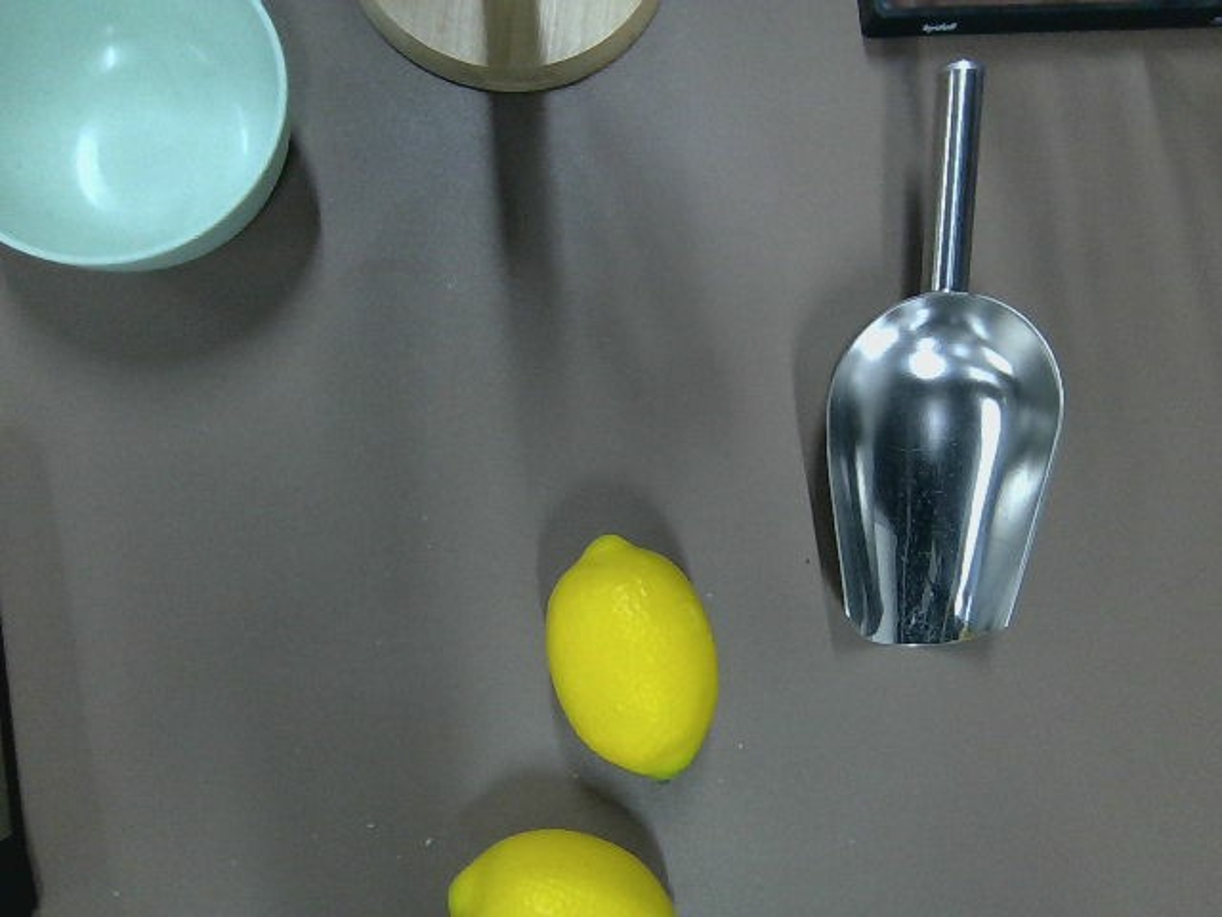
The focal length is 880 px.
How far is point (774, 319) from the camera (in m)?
0.40
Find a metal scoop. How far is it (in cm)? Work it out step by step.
Pixel: (944, 402)
Endpoints: (859, 335), (1061, 386)
Size in the image = √((1061 − 859)² + (386 − 335)²) = 208 px
True size ≈ 8.4 cm
Distance = focal length × true size / size in the image = 880 × 8.4 / 208 = 35.5 cm
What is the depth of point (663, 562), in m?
0.34
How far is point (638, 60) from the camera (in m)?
0.41
